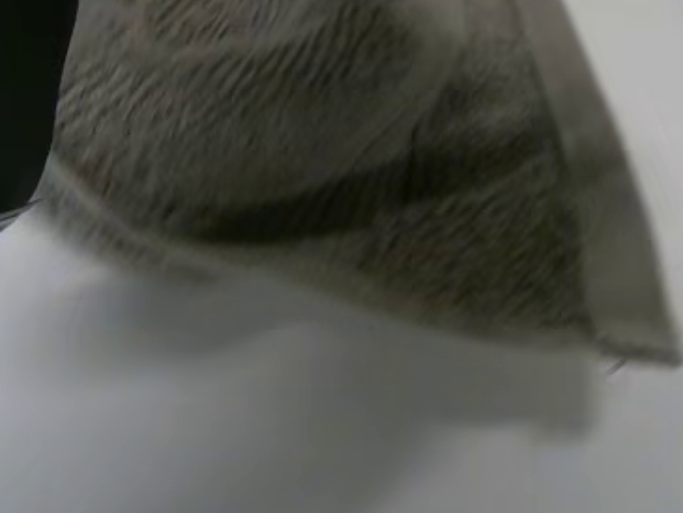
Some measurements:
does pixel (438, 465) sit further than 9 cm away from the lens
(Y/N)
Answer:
Y.
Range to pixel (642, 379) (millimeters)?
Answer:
Estimated at 200 mm.
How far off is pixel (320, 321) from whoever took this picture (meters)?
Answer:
Looks like 0.192 m.
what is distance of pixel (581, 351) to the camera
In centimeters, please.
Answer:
Maybe 19.9 cm.
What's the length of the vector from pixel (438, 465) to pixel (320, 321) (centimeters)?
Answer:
Close to 4.6 cm.
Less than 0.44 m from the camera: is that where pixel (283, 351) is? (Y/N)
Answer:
Y.
